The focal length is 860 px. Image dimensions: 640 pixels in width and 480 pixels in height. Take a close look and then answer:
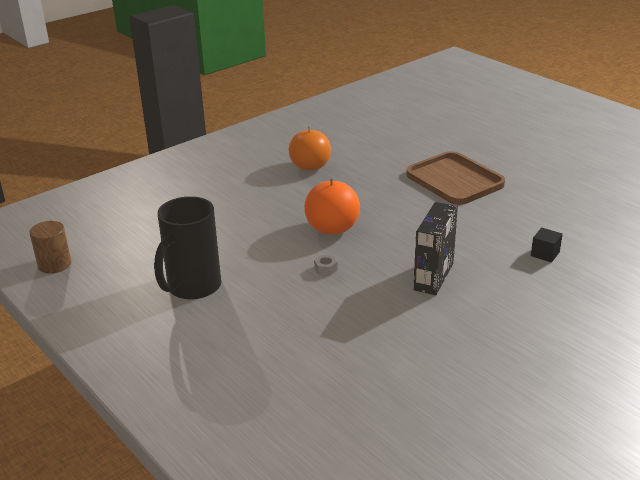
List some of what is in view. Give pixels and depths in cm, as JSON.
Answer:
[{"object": "block", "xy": [546, 244], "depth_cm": 107.7}, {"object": "cylinder", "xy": [50, 246], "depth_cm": 106.7}]

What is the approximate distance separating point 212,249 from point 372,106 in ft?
1.92

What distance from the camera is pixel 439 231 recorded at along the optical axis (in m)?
0.99

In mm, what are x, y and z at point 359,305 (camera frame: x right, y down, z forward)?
(47, 78, 1019)

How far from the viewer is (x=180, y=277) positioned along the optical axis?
102.0 cm

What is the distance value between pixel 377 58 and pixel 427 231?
246.6 cm

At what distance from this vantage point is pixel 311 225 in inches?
44.81

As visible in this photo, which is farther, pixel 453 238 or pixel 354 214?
pixel 354 214

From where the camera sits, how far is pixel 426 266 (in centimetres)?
101.5

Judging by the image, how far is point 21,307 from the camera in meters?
1.03

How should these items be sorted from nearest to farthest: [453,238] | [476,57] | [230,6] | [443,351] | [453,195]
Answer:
[443,351] < [453,238] < [453,195] < [476,57] < [230,6]

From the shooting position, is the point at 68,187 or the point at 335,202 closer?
the point at 335,202

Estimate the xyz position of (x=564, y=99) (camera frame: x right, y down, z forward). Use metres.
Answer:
(0.431, -0.247, 1.508)

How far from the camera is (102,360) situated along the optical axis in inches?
37.19

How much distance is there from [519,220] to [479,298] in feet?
0.64

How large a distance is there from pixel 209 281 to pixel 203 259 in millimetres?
35

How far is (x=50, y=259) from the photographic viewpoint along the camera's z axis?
3.532 ft

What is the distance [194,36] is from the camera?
2359 mm
